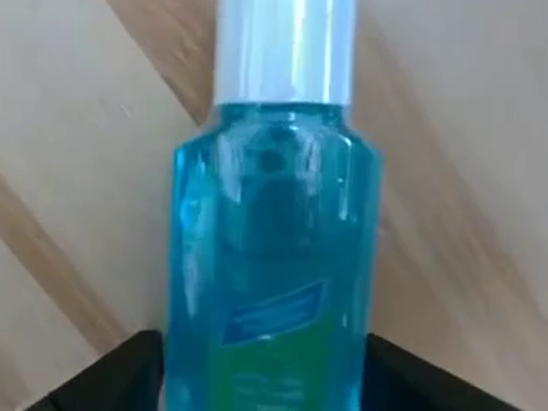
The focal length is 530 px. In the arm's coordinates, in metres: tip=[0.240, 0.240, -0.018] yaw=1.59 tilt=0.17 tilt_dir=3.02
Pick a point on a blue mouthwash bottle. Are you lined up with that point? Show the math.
Blue mouthwash bottle: at (275, 192)
Going straight down, the gripper lands at: (256, 352)
Gap right in the image ≈ 0.000 m
Gap up in the image ≈ 0.034 m
Image right, in the arm's axes = (cos(yaw), sin(yaw)) = (cos(1.59), sin(1.59)) = (-0.019, 1.000)
Image up, in the arm's axes = (-sin(yaw), cos(yaw)) = (-1.000, -0.019)
Move = gap right · image right + gap up · image up = 0.000 · (-0.019, 1.000) + 0.034 · (-1.000, -0.019) = (-0.034, -0.001) m
Goal = tip + move = (0.240, 0.240) + (-0.034, -0.001) = (0.206, 0.239) m
Distance to move = √((-0.034)² + (-0.001)²) = 0.034 m
Lined up (within 0.02 m)? 0.034 ≥ 0.02, so no
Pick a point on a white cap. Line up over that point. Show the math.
White cap: at (287, 4)
Going straight down, the gripper lands at: (256, 352)
Gap right in the image ≈ 0.001 m
Gap up in the image ≈ 0.062 m
Image right, in the arm's axes = (cos(yaw), sin(yaw)) = (cos(1.59), sin(1.59)) = (-0.019, 1.000)
Image up, in the arm's axes = (-sin(yaw), cos(yaw)) = (-1.000, -0.019)
Move = gap right · image right + gap up · image up = 0.001 · (-0.019, 1.000) + 0.062 · (-1.000, -0.019) = (-0.062, 0.000) m
Goal = tip + move = (0.240, 0.240) + (-0.062, 0.000) = (0.178, 0.240) m
Distance to move = √((-0.062)² + 0.000²) = 0.062 m
Lined up already (within 0.02 m)? 0.062 ≥ 0.02, so no
